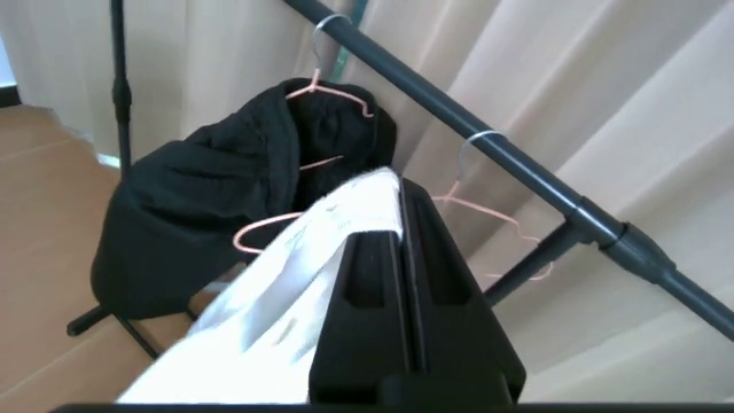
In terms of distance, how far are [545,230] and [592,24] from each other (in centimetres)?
28.8

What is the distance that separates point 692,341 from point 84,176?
6.312ft

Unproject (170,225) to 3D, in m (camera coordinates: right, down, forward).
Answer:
(-0.228, 0.018, 0.433)

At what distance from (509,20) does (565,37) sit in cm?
7.7

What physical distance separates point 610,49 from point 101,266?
0.74 meters

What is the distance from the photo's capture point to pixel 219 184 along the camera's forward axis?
432mm

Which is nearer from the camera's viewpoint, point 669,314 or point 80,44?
point 669,314

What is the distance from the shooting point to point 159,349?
1204 millimetres

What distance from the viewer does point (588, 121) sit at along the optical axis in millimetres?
477

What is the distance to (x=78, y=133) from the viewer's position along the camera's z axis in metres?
1.58

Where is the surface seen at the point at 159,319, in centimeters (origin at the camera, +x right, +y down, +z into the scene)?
(-70.2, 37.5, 126.7)

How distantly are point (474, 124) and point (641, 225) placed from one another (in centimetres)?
35.9

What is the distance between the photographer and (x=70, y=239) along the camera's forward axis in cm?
132.4

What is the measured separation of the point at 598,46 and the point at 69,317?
1518 mm

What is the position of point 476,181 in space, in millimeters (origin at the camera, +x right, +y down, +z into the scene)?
(192, -48, 645)

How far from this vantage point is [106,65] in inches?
45.56

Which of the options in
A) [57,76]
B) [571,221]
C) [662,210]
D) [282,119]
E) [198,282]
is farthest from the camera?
[57,76]

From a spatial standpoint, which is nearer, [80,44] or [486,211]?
[486,211]

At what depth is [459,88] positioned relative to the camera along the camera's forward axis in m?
0.56

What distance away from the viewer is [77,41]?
3.847 ft

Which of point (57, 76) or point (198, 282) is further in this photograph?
point (57, 76)

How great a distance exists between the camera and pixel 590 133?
0.47m

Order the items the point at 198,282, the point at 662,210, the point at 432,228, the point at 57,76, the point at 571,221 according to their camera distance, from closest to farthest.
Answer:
the point at 432,228 < the point at 571,221 < the point at 662,210 < the point at 198,282 < the point at 57,76
